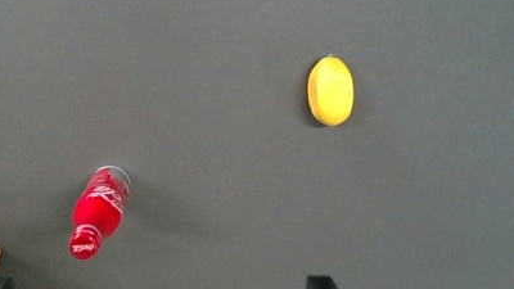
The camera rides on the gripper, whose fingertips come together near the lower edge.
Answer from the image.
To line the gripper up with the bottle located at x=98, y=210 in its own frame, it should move 0.082 metres to the left and 0.090 metres down.
